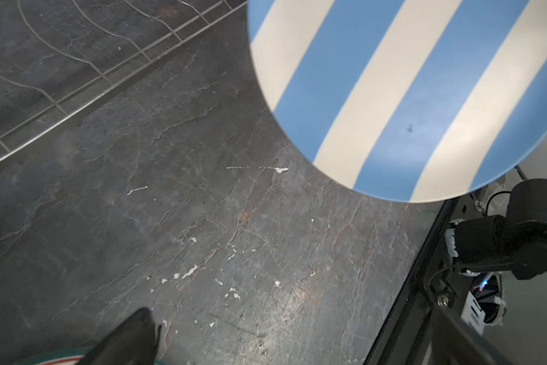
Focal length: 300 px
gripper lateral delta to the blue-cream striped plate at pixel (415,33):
Right by 3 in.
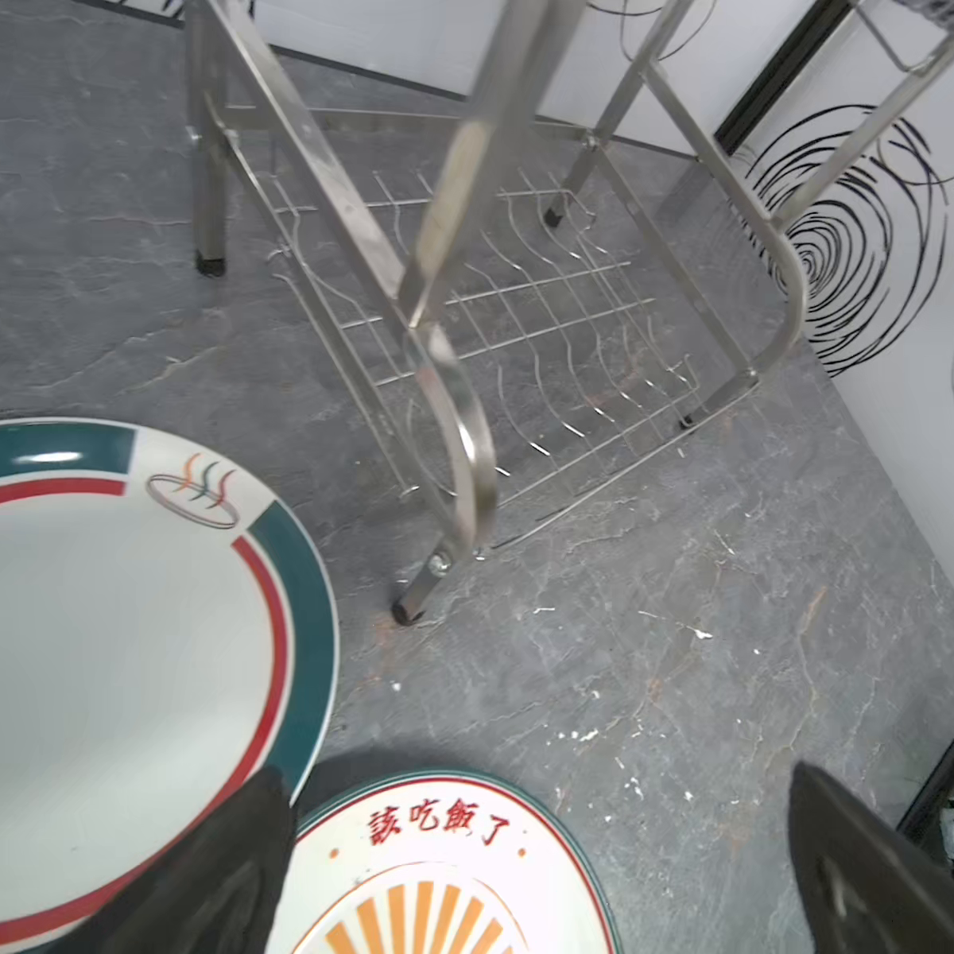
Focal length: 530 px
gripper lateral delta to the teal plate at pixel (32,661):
Left by 8 in.
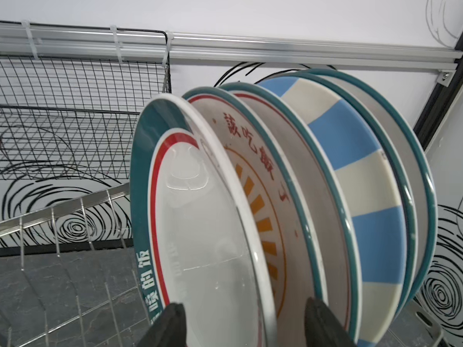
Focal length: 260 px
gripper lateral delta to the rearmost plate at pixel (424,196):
Right by 4 in.
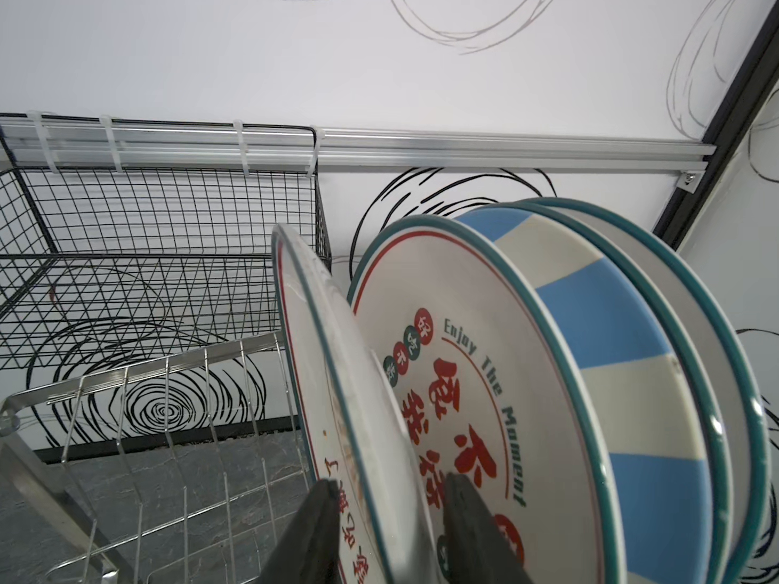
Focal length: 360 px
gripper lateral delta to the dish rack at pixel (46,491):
Left by 9 in.
